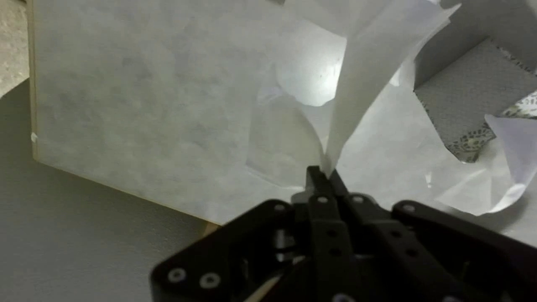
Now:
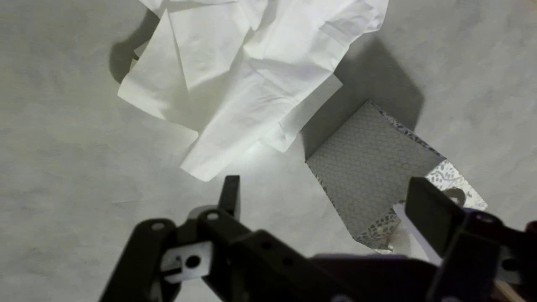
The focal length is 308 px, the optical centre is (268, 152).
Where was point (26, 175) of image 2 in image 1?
[210, 68]
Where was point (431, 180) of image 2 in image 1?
[529, 102]
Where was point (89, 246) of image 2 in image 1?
[235, 131]
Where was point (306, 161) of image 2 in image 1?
[414, 90]
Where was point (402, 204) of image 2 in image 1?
[495, 116]
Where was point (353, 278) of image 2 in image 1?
on the gripper
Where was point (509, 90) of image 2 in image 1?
out of view
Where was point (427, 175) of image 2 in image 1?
[526, 97]
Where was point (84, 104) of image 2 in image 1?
[257, 19]
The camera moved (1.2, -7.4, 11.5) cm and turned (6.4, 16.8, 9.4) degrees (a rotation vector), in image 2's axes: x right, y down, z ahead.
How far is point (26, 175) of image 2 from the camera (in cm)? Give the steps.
Match in image 1: (210, 68)
Lens distortion: small
Corrected for the turn = (210, 68) rotated by (-6.4, -16.8, -9.4) degrees = (99, 116)
Disparity in x = 99 − 26 = 73 px
Pixels from centre = 99 − 268 = -169 px
Depth = (focal length × move right − pixels from centre × move ahead) ÷ disparity = (308 × 1.2 − (-169) × 11.5) ÷ 73 = (369.6 − (-1943.5)) ÷ 73 = 2313.1 ÷ 73 = 31.7 cm
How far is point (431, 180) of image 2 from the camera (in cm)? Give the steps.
Match in image 1: (529, 102)
Lens distortion: small
Corrected for the turn = (529, 102) rotated by (-6.4, -16.8, -9.4) degrees = (393, 114)
Disparity in y = 114 − 180 = -66 px
Pixels from centre = 114 − 152 = -38 px
Depth = (focal length × move down − pixels from centre × move ahead) ÷ disparity = (308 × (-7.4) − (-38) × 11.5) ÷ (-66) = (-2279.2 − (-437)) ÷ (-66) = -1842.2 ÷ (-66) = 27.9 cm
